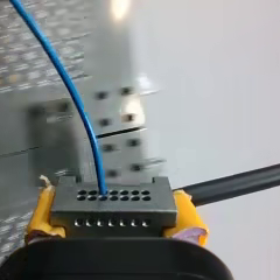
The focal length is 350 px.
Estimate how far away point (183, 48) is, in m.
0.429
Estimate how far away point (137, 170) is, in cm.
41.3
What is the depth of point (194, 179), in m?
0.466
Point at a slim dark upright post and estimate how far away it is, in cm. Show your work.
Pixel: (269, 175)
Edge pixels: (268, 166), (274, 187)
Size in pixels = √((274 - 268)² + (187 - 166)²) = 22 px
Real size ≈ 2.8 cm
Depth = focal length × real size / size in pixels = 350 × 2.8 / 22 = 44.5 cm
